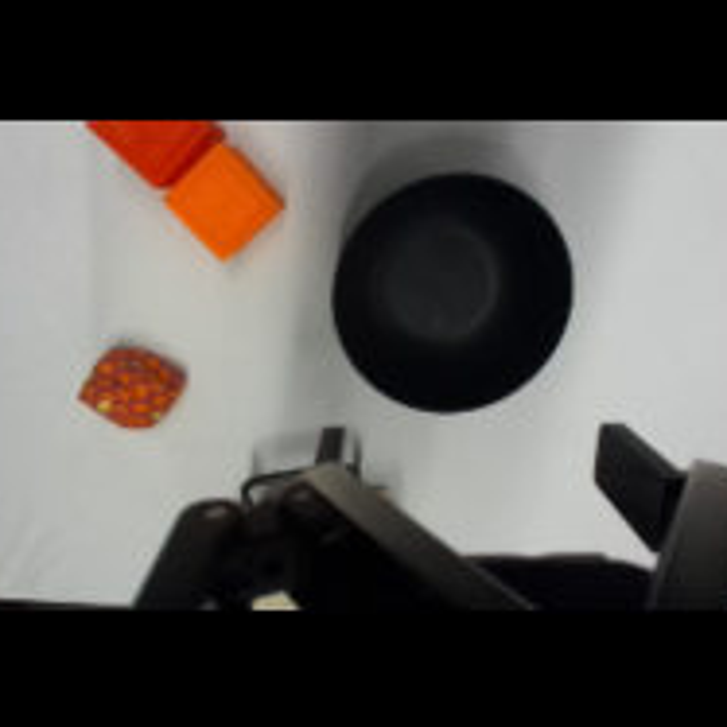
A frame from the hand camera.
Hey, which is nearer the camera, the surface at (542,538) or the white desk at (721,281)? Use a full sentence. Between the surface at (542,538) and the white desk at (721,281), the one more in the foreground is the white desk at (721,281).
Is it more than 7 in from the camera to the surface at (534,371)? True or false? True.
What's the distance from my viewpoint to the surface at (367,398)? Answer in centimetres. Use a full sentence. From the lens, the surface at (367,398) is about 42.8 cm away.
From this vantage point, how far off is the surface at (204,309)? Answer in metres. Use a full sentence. From where the picture was taken, the surface at (204,309) is about 0.396 m away.
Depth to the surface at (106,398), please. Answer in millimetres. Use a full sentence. The surface at (106,398) is at a depth of 362 mm.
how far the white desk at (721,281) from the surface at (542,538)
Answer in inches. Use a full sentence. The vector from the white desk at (721,281) to the surface at (542,538) has a length of 11.8 in.
